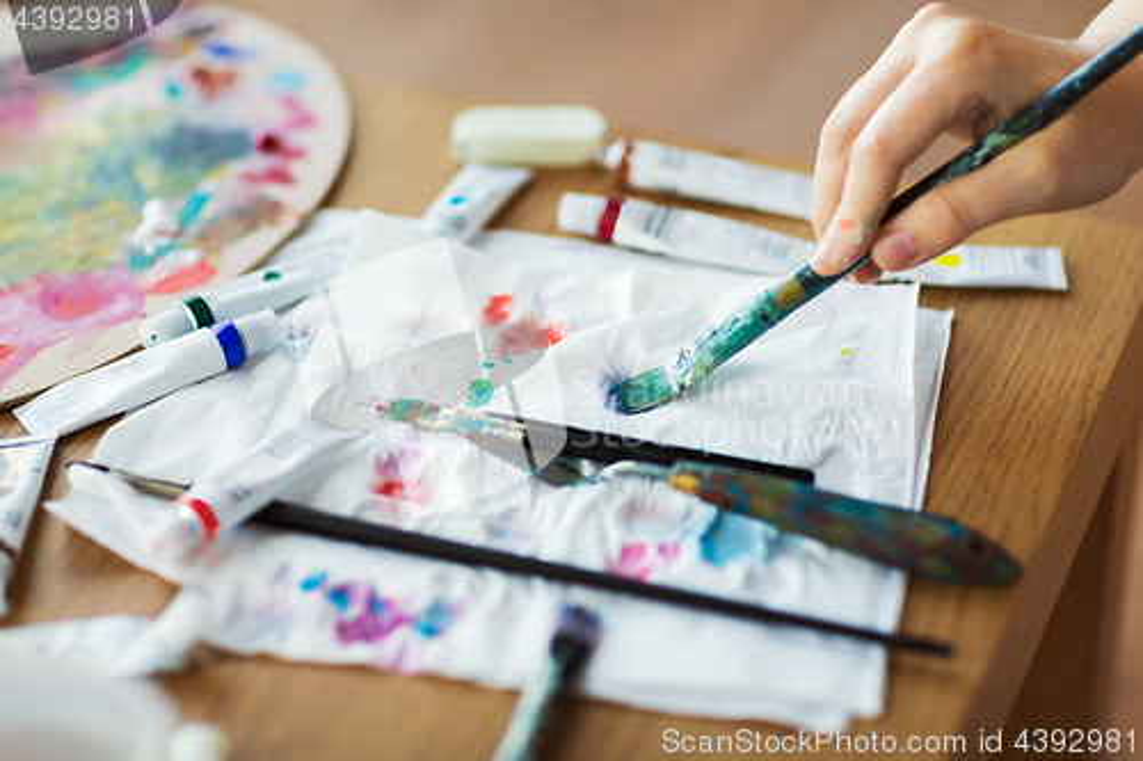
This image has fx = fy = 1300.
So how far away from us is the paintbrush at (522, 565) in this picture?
~41.8 cm.
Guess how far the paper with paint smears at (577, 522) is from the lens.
~43.7 cm.
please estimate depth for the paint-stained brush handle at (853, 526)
~41.8 cm.
